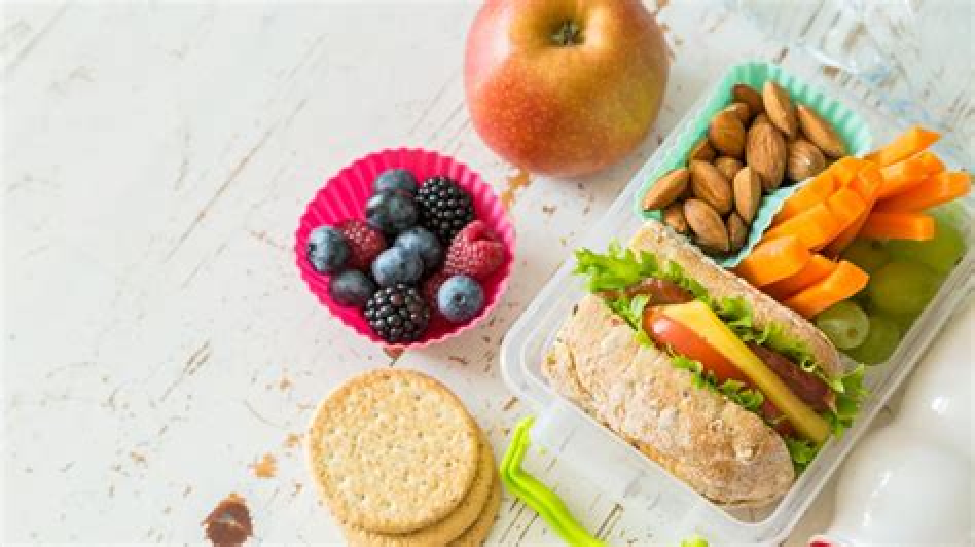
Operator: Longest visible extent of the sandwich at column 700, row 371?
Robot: 96 mm
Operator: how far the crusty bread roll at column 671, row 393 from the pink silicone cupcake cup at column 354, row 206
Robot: 158 mm
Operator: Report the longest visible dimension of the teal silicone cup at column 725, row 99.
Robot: 79 mm
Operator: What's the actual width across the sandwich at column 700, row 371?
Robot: 63 mm
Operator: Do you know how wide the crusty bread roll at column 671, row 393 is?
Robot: 64 mm
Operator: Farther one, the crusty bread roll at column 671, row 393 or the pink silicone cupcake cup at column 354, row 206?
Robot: The pink silicone cupcake cup
